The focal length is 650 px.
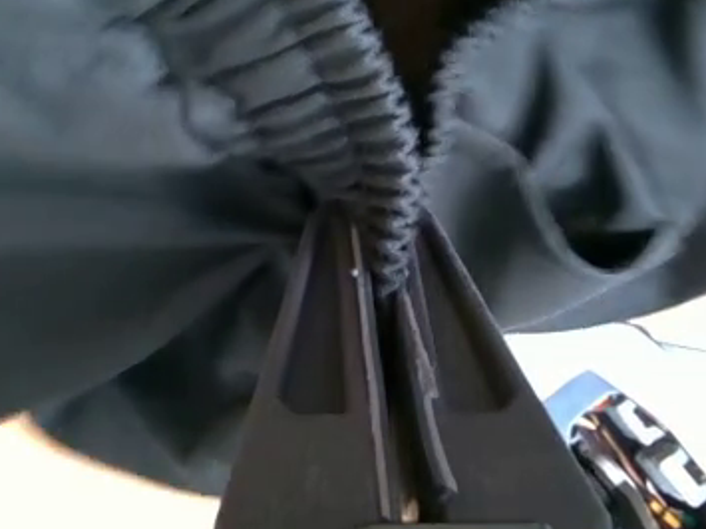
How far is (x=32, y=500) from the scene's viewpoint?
119.3cm

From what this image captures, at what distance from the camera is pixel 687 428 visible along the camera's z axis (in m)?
0.897

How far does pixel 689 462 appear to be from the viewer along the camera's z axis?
0.912m

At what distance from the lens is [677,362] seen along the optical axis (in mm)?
915

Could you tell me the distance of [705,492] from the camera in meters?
0.911

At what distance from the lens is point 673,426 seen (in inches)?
35.40
